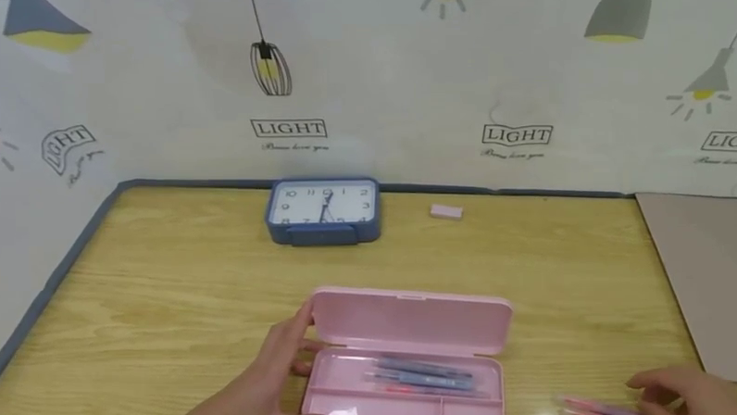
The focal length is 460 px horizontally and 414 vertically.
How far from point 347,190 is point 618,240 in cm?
37.7

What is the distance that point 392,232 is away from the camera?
24.88 inches

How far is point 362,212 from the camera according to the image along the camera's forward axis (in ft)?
2.05

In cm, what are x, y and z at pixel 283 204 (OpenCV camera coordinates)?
(-11.3, -0.4, 64.7)

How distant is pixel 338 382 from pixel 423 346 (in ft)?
0.32

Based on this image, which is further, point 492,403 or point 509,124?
point 509,124

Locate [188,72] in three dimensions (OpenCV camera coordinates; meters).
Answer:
(-0.203, -0.169, 0.577)

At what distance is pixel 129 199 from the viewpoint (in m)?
0.71

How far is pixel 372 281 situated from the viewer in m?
0.58

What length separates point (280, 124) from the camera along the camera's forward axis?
0.62 metres

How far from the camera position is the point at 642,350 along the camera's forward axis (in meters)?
0.48

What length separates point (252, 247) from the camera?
636mm

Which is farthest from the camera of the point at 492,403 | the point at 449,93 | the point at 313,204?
the point at 313,204

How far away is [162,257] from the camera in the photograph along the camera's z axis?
0.64 metres

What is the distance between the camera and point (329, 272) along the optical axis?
0.59 metres

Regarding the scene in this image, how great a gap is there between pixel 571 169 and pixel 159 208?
1.898 feet

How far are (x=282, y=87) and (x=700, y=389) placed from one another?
54.8 cm

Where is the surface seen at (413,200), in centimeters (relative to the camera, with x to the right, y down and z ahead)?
(6.5, -1.1, 67.1)

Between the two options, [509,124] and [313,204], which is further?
[313,204]

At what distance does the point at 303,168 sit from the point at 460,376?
37.3 centimetres

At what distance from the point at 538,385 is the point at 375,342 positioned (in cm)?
18.0

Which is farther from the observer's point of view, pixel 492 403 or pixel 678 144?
pixel 678 144

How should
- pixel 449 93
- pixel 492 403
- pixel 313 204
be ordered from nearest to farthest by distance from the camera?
pixel 492 403 → pixel 449 93 → pixel 313 204
